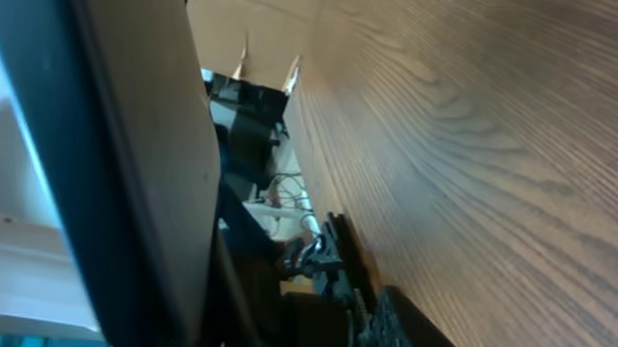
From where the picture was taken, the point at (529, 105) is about 12.1 inches away.
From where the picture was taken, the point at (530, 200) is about 11.5 inches away.
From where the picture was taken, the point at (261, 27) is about 32.1 inches away.
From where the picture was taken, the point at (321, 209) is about 24.5 inches away.
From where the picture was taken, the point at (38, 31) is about 1.5 inches away.
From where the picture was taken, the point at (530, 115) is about 12.0 inches away.
